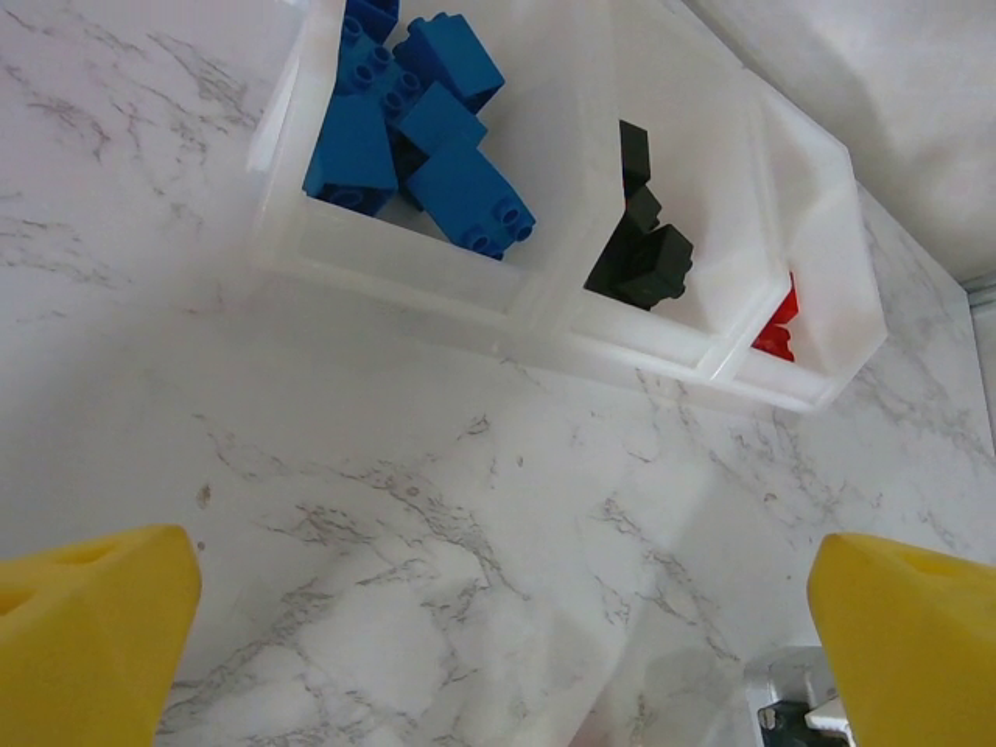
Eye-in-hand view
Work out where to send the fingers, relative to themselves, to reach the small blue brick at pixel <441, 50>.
left: 0.030 m, up: 0.064 m, forward: 0.239 m
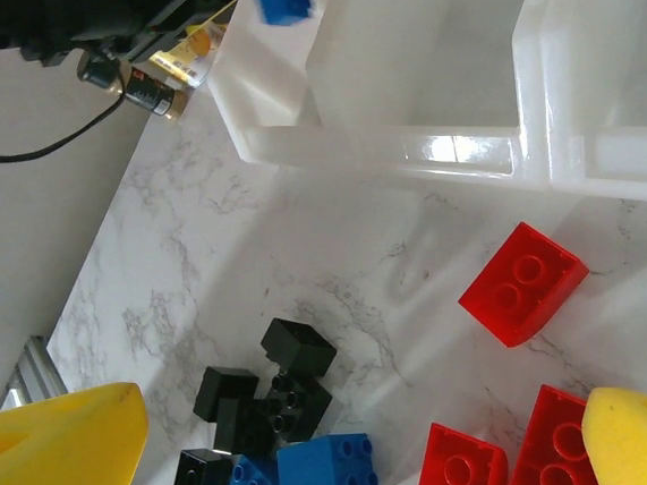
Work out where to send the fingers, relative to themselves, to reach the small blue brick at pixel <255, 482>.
left: 0.063 m, down: 0.161 m, forward: 0.101 m
